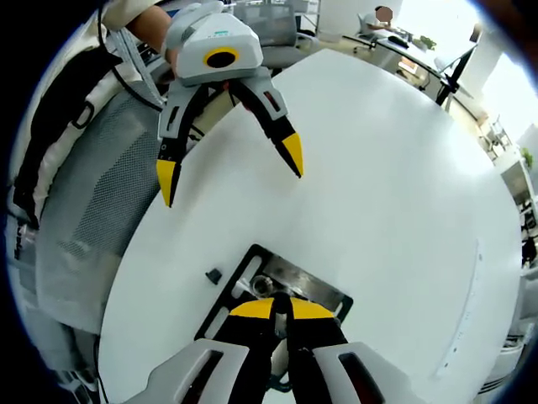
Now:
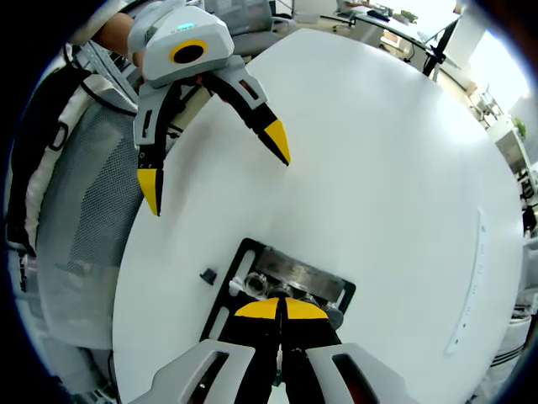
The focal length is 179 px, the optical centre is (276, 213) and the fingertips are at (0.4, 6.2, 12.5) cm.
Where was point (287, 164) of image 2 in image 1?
[300, 176]
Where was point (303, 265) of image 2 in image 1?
[307, 274]
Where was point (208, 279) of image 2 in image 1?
[213, 279]
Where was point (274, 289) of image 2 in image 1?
[279, 292]
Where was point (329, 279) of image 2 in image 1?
[330, 290]
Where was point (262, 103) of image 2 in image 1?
[283, 115]
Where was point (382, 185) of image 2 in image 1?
[386, 206]
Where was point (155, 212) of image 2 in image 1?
[168, 204]
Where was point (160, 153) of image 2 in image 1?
[180, 149]
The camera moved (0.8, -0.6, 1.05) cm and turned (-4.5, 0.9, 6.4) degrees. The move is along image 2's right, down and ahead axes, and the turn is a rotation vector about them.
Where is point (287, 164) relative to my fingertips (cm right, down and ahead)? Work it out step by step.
Same point in image 1: (300, 176)
Lens distortion: small
Corrected for the turn = (300, 176) rotated by (4.5, -0.9, -6.4) degrees = (292, 159)
Disparity in x = 292 - 287 = 5 px, too small to triangulate
Depth ~ 19.1 cm
Right of the camera ~ 1.3 cm
Down from the camera ~ -5.4 cm
Offset = (right, down, depth) - fingertips = (1.3, -5.4, 19.1) - (0.4, 6.2, 12.5) = (0.9, -11.6, 6.6) cm
Between the fingers? no
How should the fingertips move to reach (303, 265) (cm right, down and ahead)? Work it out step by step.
Same point in image 1: (307, 274)
Lens distortion: too large to triangulate
Depth ~ 14.9 cm
Right of the camera ~ 2.3 cm
Down from the camera ~ 4.5 cm
Offset = (right, down, depth) - fingertips = (2.3, 4.5, 14.9) - (0.4, 6.2, 12.5) = (1.9, -1.7, 2.4) cm
Between the fingers? no
